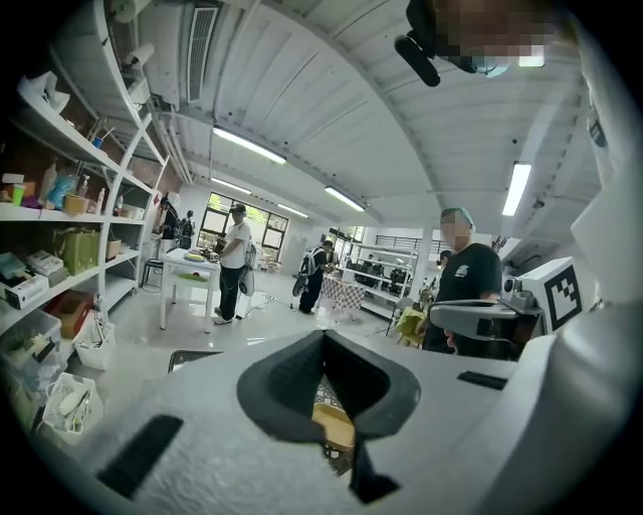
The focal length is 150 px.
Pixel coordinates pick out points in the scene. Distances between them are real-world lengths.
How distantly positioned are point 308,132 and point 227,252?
2.049 m

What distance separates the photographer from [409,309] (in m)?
2.109

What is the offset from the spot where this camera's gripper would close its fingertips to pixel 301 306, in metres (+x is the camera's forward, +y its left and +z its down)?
(2.785, 0.384, 0.968)

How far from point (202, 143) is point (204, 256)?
9.318 feet

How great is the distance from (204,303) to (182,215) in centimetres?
390.5

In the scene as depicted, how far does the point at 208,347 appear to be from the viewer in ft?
3.840

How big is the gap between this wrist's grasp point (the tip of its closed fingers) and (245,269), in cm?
196.9

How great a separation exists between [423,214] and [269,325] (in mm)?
4169

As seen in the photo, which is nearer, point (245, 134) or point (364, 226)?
point (245, 134)

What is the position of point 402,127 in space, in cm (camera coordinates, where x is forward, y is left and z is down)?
(127.2, -90.8, -142.3)

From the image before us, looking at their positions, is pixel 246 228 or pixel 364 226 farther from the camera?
pixel 364 226

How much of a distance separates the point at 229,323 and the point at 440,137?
356.9 cm

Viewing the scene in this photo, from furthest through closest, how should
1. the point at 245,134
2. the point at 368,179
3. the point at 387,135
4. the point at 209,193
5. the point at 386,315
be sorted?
the point at 209,193
the point at 386,315
the point at 368,179
the point at 245,134
the point at 387,135

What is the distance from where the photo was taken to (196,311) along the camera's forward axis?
1667mm

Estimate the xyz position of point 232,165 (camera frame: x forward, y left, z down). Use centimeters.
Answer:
(328.0, 229.2, -231.9)

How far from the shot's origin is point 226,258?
1617 mm

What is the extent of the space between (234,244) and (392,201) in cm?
338.0

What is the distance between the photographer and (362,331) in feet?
8.324

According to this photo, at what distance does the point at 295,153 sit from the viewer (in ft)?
8.193

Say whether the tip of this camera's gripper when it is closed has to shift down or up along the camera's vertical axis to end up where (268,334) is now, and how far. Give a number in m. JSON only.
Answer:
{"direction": "down", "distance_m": 1.000}

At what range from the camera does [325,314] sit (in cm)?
300.5

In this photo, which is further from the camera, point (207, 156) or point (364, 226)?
point (364, 226)

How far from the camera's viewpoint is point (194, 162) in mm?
2798

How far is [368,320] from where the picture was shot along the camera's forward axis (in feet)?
10.354

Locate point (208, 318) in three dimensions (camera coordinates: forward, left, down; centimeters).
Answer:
(139.8, 125.9, 71.5)

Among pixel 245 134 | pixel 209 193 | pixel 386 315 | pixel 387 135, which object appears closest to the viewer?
pixel 387 135

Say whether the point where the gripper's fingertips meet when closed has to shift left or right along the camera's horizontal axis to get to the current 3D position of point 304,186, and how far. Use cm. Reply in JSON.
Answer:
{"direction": "left", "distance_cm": 43.2}
